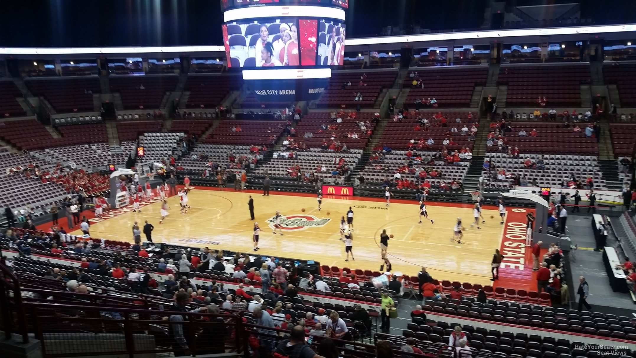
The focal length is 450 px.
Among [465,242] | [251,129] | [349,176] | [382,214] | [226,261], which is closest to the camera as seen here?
[226,261]

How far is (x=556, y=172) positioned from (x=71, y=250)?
27121 millimetres

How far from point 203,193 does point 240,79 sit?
2013cm

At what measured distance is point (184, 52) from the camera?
44562mm

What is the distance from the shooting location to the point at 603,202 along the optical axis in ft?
84.6

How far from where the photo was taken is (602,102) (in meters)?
34.3

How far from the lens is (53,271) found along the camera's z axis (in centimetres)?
1343

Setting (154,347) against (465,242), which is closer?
(154,347)

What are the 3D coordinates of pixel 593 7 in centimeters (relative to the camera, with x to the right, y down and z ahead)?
(2453, -1526, 3975)

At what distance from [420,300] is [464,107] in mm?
26118

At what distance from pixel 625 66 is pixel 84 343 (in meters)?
42.3

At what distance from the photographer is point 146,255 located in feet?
57.9

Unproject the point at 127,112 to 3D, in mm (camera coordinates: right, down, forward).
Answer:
(-19795, -6946, 46438)

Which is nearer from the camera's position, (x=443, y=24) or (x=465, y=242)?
(x=465, y=242)

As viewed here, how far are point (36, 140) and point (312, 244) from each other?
29.4 metres

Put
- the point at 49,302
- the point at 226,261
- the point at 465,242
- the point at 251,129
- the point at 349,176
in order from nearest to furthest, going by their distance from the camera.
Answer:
the point at 49,302
the point at 226,261
the point at 465,242
the point at 349,176
the point at 251,129

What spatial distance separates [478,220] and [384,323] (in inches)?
517

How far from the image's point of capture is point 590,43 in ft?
126

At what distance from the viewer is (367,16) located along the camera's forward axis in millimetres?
46094

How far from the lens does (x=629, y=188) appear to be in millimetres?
25469

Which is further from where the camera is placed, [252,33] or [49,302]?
[252,33]

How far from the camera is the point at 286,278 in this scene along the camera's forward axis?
48.8 ft

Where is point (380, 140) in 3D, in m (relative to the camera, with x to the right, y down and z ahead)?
(4.97, -3.03, 35.41)
